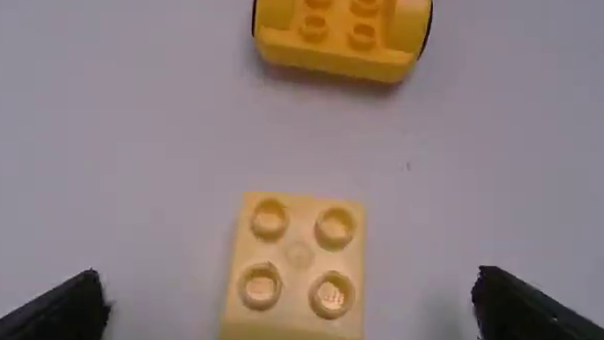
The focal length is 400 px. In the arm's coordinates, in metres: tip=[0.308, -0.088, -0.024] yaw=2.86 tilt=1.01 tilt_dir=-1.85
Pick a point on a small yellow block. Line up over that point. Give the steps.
Small yellow block: at (296, 302)
Spot straight below the gripper: (291, 291)
Gap right in the image: about 0.001 m
Gap up in the image: about -0.004 m
Image right, in the arm's axes = (cos(yaw), sin(yaw)) = (cos(2.86), sin(2.86)) = (-0.961, 0.278)
Image up, in the arm's axes = (-sin(yaw), cos(yaw)) = (-0.278, -0.961)
Move = gap right * image right + gap up * image up = 0.001 * (-0.961, 0.278) + (-0.004) * (-0.278, -0.961) = (0.000, 0.004) m
Goal = tip + move = (0.308, -0.088) + (0.000, 0.004) = (0.308, -0.084) m
Distance to move = sqrt(0.000^2 + 0.004^2) = 0.004 m
Lined up already (within 0.02 m)? 0.004 < 0.02, so yes
